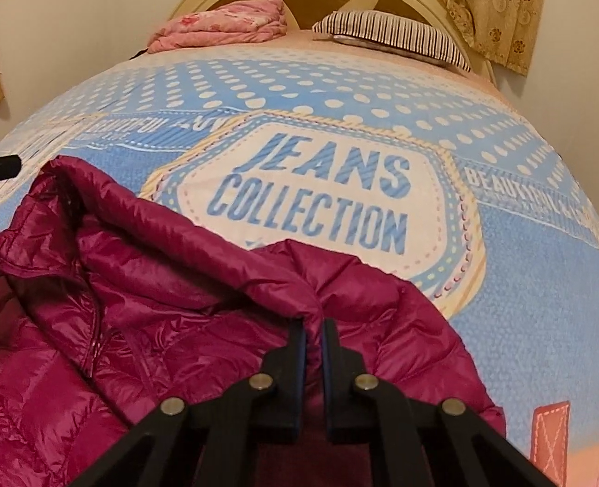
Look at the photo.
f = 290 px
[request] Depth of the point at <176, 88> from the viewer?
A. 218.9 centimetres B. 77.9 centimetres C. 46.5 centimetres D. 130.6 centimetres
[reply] C
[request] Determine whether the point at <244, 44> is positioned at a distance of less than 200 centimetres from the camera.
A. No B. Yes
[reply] B
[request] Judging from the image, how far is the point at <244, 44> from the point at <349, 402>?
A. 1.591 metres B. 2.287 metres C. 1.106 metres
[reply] C
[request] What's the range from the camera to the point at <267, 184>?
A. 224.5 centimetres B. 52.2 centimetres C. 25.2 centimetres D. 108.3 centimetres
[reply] C
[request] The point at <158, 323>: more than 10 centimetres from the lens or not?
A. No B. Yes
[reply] B
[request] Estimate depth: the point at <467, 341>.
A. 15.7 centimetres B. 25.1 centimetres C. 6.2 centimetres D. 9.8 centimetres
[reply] A
